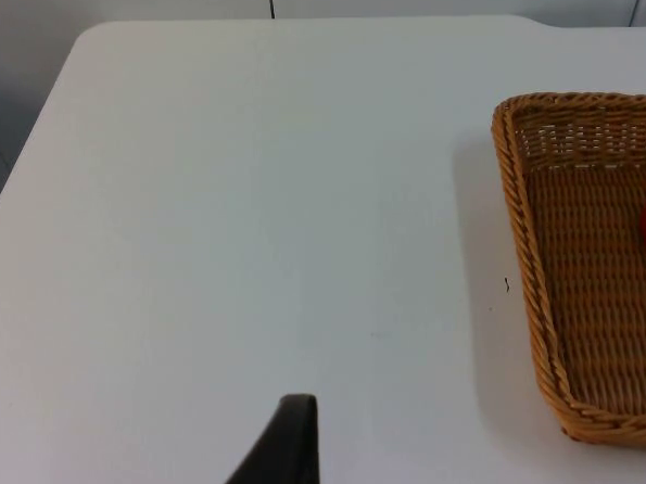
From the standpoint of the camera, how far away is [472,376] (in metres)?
0.44

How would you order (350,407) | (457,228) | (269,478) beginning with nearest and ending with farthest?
(269,478) < (350,407) < (457,228)

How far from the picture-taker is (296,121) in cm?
63.0

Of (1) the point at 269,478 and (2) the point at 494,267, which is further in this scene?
(2) the point at 494,267

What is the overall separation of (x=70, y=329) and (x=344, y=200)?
0.23m

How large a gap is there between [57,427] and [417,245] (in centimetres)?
28.4

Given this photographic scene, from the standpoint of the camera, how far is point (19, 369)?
46.0 centimetres

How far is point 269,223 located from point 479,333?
0.19 metres

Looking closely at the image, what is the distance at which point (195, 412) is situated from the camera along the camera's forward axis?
432 mm

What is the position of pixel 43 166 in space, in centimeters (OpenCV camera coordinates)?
(-24.6, -6.7, 60.0)

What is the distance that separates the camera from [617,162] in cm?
55.1

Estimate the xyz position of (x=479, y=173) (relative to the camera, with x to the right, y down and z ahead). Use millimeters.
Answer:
(134, -59, 571)

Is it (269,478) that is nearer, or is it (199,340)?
(269,478)

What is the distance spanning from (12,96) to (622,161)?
0.70 m

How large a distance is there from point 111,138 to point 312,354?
0.30 meters

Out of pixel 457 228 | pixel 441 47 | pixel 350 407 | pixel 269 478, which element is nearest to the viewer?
pixel 269 478

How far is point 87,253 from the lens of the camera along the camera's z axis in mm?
529

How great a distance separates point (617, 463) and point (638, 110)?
280mm

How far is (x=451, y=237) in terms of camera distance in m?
0.52

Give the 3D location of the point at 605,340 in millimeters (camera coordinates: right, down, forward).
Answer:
(188, 66, 442)

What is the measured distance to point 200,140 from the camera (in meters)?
0.62

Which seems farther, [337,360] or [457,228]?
[457,228]

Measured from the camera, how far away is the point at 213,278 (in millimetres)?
506
